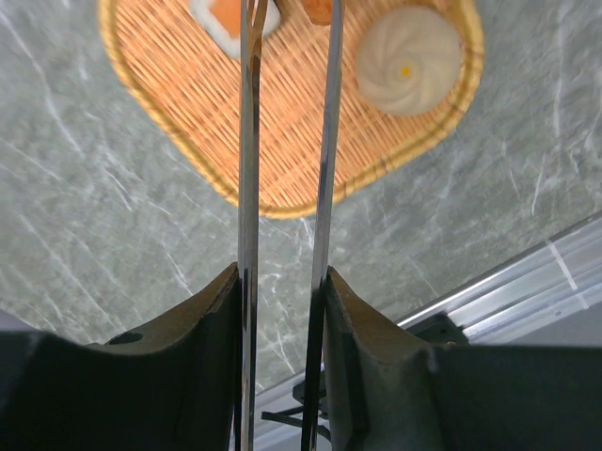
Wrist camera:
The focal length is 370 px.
Next, the distance between the woven tray seen at (188, 113) and the pale ball seen at (409, 58). Use a full sentence.
Answer: The segment joining the woven tray seen at (188, 113) and the pale ball seen at (409, 58) has a length of 0.15 m.
From the camera's point of view, is the woven tray seen at (188, 113) or the pale ball seen at (409, 58) farther away? Use a full sentence.
Answer: Between the woven tray seen at (188, 113) and the pale ball seen at (409, 58), the one that lies farther from the camera is the woven tray.
More than 0.4 m between the camera and the surface at (516, 254)? (Y/N)
Answer: N
In this picture, how far from the camera is the surface at (425, 256)? Use a full sentence.
Answer: As far as I can tell, the surface at (425, 256) is 0.32 m from the camera.
